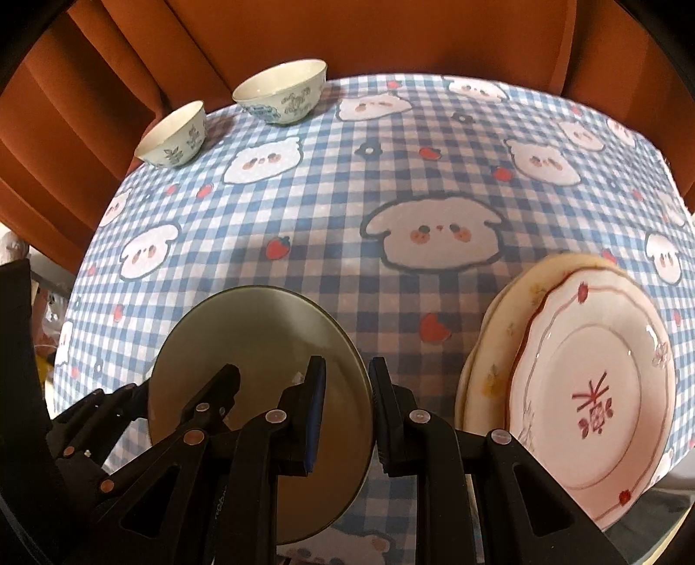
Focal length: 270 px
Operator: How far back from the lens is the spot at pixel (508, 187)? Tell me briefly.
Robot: From the viewpoint of this photo, the spot at pixel (508, 187) is 211 mm away.
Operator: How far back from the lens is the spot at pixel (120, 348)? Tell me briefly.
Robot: From the viewpoint of this photo, the spot at pixel (120, 348) is 218 mm away.
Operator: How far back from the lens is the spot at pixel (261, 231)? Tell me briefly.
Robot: From the viewpoint of this photo, the spot at pixel (261, 231) is 234 mm away.
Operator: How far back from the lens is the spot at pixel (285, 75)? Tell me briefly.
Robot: From the viewpoint of this photo, the spot at pixel (285, 75) is 276 mm away.
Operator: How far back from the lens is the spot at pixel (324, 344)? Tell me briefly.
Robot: From the viewpoint of this photo, the spot at pixel (324, 344) is 115 mm away.
